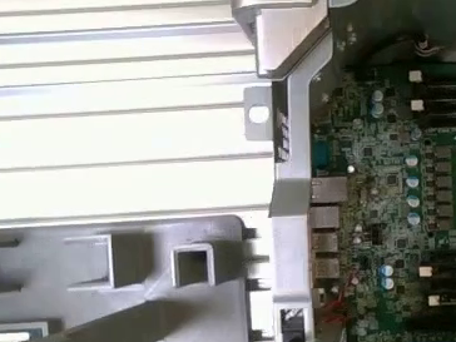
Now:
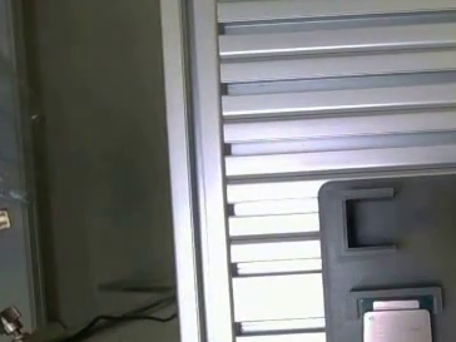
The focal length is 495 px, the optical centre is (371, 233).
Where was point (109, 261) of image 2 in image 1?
hidden
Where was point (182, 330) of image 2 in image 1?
out of view
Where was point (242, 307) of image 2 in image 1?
out of view
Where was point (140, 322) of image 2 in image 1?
hidden
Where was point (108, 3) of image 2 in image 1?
hidden
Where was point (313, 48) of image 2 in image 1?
out of view
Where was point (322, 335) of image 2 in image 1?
out of view
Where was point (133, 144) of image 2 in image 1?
hidden
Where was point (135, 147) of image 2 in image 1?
hidden
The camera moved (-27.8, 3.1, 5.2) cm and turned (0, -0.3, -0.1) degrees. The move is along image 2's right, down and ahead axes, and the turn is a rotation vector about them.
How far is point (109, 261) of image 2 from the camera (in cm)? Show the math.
In image 1: hidden, so can't triangulate
Depth by eye ≈ 113.9 cm
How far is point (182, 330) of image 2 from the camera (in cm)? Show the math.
In image 1: out of view, so can't triangulate
Depth by eye ≈ 32.0 cm
